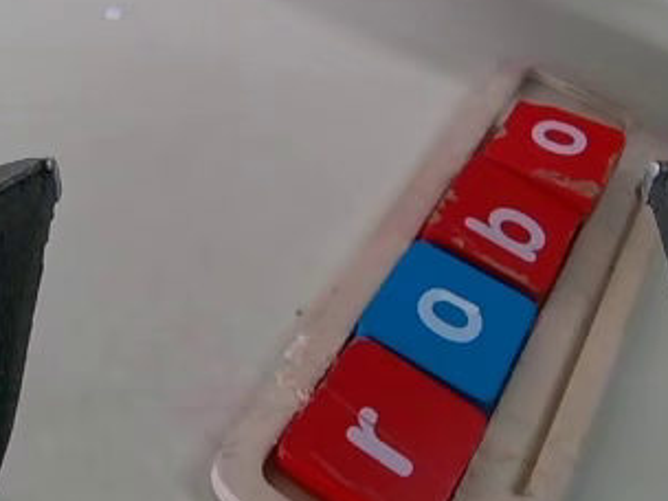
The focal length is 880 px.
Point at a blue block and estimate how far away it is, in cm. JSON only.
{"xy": [447, 317], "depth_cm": 18.4}
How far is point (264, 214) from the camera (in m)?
0.206
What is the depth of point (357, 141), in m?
0.231
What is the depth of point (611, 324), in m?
0.197
